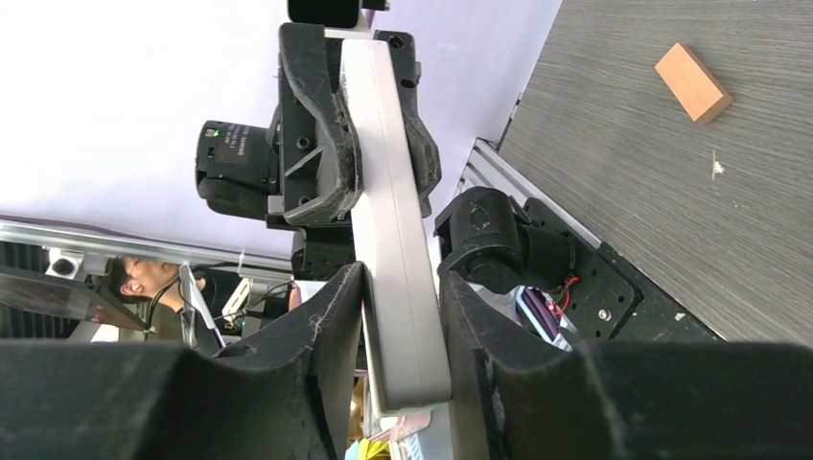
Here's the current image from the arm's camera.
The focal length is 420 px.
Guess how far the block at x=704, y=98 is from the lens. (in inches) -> 12.4
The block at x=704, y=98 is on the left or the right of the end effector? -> right
